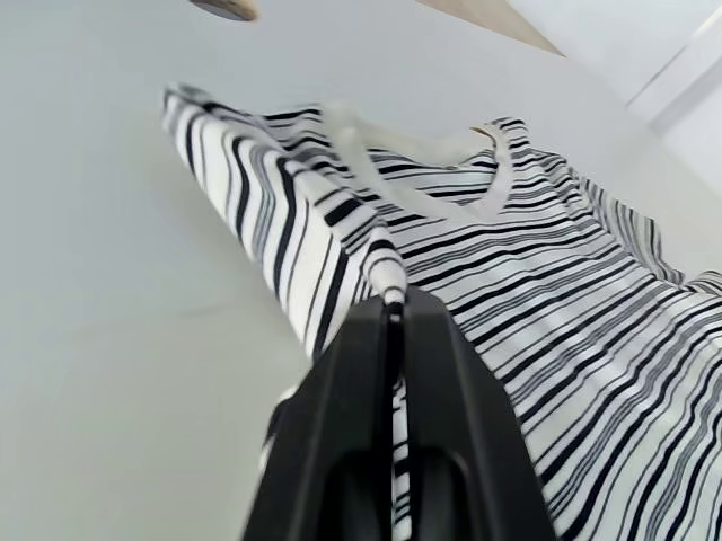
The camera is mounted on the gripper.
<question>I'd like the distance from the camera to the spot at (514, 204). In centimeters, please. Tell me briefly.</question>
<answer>The depth is 25.8 centimetres.</answer>
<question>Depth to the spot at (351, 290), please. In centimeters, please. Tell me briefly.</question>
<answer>I'd estimate 11.1 centimetres.</answer>
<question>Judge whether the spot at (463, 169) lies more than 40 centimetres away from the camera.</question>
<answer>No</answer>
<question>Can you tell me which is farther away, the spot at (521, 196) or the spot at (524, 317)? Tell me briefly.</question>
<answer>Looks like the spot at (521, 196).</answer>
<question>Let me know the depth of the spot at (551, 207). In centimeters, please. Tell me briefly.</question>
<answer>It's roughly 27.9 centimetres from the lens.</answer>
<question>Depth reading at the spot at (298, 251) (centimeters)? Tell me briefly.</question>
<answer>I'd estimate 12.2 centimetres.</answer>
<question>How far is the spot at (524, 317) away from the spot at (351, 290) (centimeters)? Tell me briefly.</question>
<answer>About 12.9 centimetres apart.</answer>
